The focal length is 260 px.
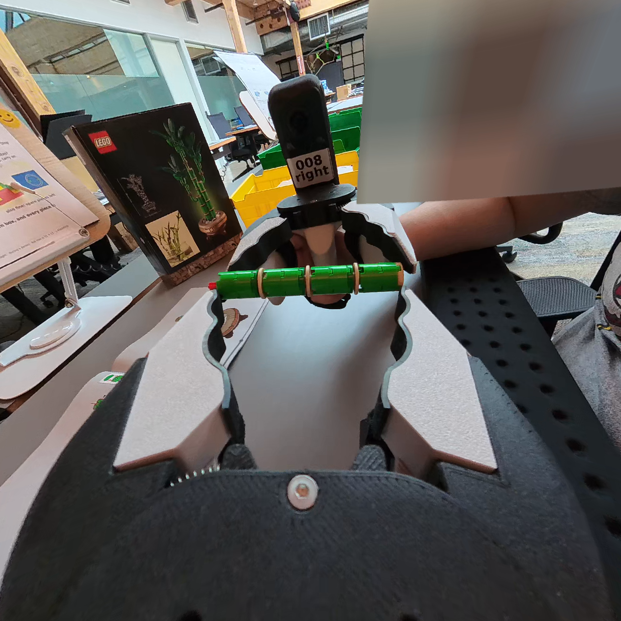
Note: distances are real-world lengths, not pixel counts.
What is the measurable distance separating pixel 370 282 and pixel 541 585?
4.39 inches

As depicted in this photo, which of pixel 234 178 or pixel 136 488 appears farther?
pixel 234 178

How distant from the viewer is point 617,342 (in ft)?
0.718

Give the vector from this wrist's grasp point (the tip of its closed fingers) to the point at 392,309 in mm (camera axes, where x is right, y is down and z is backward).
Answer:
(106, 13, -181)

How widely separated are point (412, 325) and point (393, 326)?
220 millimetres

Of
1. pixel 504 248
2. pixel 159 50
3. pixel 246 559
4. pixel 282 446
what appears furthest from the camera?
pixel 159 50

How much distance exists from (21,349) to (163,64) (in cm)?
698.8

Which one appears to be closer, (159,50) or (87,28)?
(87,28)

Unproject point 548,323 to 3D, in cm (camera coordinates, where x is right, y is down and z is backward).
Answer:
(37.9, 2.0, -41.5)

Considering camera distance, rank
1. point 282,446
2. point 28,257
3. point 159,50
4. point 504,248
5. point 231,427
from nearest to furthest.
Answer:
point 231,427
point 282,446
point 28,257
point 504,248
point 159,50

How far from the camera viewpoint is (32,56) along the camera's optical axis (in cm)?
335.6

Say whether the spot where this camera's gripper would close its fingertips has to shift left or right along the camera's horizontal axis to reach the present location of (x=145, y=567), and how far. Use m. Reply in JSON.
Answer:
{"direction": "left", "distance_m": 0.026}

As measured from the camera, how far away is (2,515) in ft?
0.756

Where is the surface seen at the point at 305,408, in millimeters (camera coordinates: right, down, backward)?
(-5, 95, -252)

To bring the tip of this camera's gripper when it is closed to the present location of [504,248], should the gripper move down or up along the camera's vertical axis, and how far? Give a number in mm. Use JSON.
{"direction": "up", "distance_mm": 331}

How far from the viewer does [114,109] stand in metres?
4.167

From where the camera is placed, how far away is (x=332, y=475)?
52 millimetres

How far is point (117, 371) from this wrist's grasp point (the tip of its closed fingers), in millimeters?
330

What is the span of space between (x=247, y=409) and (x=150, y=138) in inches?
17.73

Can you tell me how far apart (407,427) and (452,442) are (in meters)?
0.010

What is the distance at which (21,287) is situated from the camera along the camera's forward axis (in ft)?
8.149

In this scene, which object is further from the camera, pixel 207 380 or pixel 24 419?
pixel 24 419

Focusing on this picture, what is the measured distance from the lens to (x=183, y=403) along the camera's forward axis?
0.072 m

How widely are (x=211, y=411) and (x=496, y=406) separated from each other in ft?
0.251

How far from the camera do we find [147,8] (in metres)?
4.580

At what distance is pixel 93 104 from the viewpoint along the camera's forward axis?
12.781 feet

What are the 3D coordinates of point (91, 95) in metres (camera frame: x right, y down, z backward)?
(-3.258, -3.191, -3.874)
